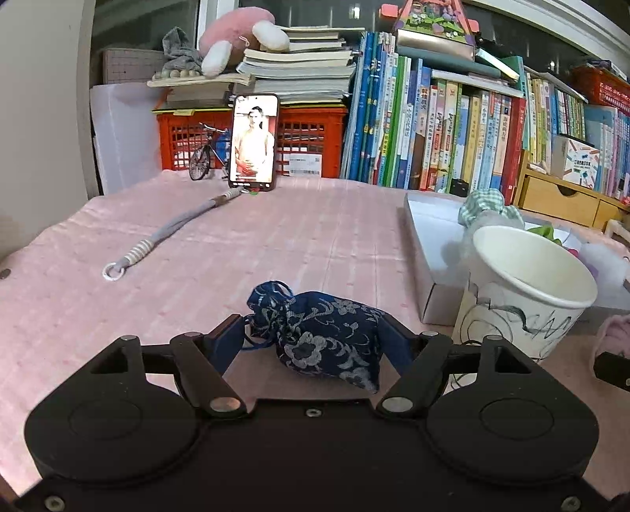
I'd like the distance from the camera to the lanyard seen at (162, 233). 0.287 metres
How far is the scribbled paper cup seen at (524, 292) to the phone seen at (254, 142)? 0.435 metres
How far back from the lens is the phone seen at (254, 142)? 0.444 metres
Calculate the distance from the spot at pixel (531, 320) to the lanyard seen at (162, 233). 0.321 metres
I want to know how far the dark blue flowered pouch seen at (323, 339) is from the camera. 0.134 metres
